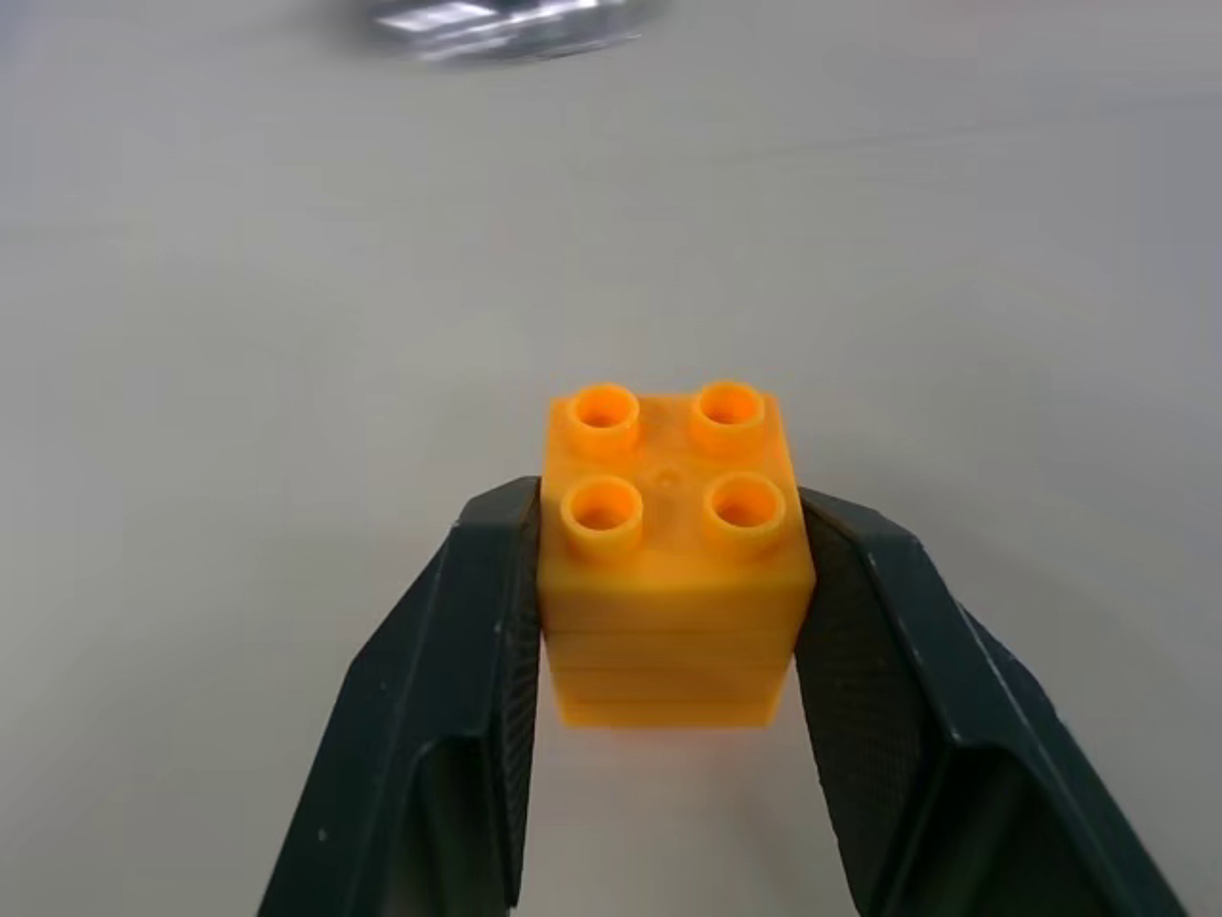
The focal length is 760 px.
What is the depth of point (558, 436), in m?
0.097
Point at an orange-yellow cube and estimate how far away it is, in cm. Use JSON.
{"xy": [669, 556], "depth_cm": 8.4}
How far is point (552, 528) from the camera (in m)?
0.087
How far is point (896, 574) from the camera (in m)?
0.070
